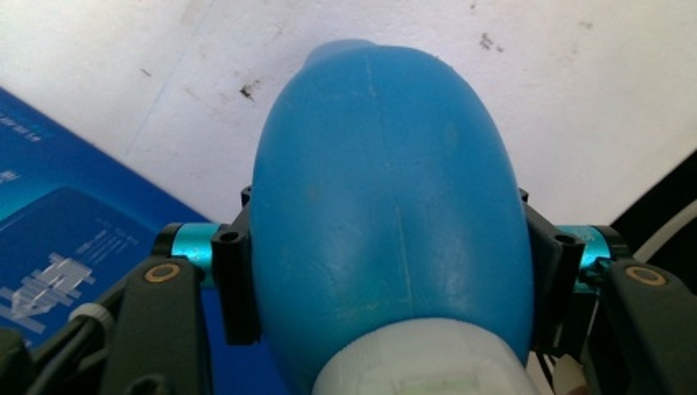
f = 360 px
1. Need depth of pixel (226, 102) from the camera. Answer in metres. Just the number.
0.221
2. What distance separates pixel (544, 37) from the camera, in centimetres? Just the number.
21.4
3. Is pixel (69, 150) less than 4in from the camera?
no
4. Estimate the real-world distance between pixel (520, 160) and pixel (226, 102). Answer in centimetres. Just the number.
19.7
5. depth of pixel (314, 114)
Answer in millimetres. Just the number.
80
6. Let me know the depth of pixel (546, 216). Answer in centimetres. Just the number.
25.8
